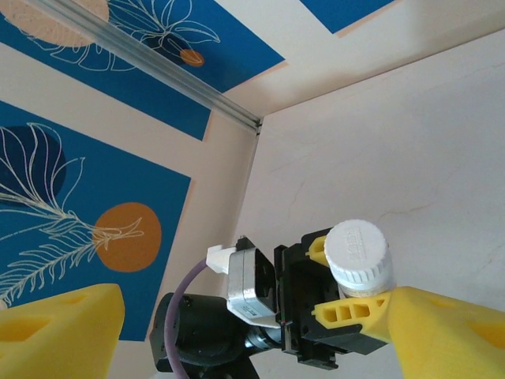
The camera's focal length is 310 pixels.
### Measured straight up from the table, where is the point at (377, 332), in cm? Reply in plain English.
Its height is 25.2 centimeters.

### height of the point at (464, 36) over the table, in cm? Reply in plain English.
It's 0.0 centimeters up.

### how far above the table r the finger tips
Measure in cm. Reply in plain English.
The drop is 40.5 centimeters.

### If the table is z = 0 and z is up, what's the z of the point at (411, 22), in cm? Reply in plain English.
Its height is 7.4 centimeters.

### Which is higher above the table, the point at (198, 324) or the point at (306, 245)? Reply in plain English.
It's the point at (198, 324).

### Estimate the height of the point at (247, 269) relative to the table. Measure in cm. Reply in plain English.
It's 32.6 centimeters up.

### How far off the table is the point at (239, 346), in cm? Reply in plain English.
It's 26.1 centimeters up.

